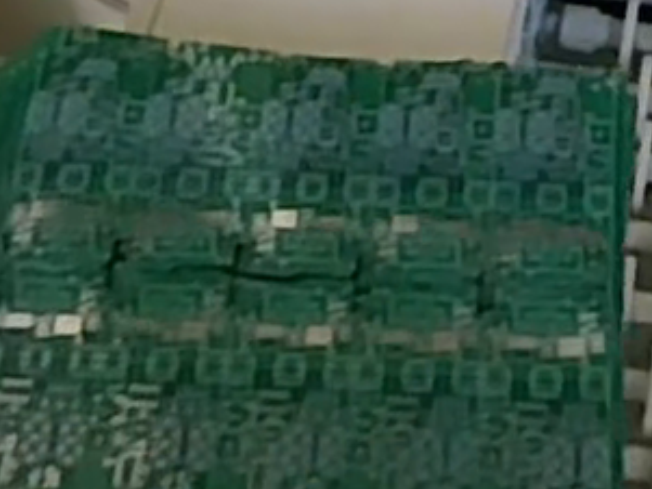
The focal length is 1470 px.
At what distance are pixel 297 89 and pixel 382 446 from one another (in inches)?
5.36

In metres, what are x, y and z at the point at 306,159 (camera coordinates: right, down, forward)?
(-0.006, -0.030, 0.523)

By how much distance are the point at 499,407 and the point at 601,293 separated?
0.175 ft

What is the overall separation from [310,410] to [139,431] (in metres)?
0.055

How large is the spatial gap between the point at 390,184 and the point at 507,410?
0.091 meters

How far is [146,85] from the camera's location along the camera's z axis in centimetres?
54.2

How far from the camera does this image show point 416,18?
0.589 m

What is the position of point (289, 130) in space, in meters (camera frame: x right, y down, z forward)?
(-0.013, -0.041, 0.528)

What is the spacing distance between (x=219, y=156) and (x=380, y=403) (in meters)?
0.108

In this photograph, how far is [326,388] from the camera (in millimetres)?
488

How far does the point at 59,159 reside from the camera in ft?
1.751

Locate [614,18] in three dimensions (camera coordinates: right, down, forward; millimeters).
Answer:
(138, -109, 691)

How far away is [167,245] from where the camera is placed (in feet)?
1.693

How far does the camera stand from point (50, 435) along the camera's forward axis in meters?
0.493

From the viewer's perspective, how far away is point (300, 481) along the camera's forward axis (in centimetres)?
47.6

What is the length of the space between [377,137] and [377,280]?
54 mm

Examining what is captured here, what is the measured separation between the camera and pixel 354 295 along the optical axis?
1.644ft

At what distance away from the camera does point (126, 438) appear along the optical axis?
1.605ft
